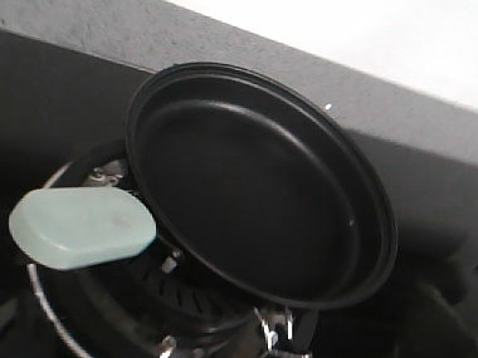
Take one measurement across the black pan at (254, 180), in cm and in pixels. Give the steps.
Physical span ~ 16.5 cm
Opposite edges: (134, 99), (388, 274)
Span in the image = sqrt((388 - 134)**2 + (274 - 99)**2) = 308 px
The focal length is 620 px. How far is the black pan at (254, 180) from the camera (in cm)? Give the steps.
Depth = focal length * physical span / span in the image = 620 * 16.5 / 308 = 33.2 cm
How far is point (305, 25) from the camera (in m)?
0.598
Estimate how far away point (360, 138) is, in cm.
57.6
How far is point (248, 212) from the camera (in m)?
0.349
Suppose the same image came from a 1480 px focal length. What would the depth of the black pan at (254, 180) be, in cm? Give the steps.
Depth = focal length * physical span / span in the image = 1480 * 16.5 / 308 = 79.3 cm
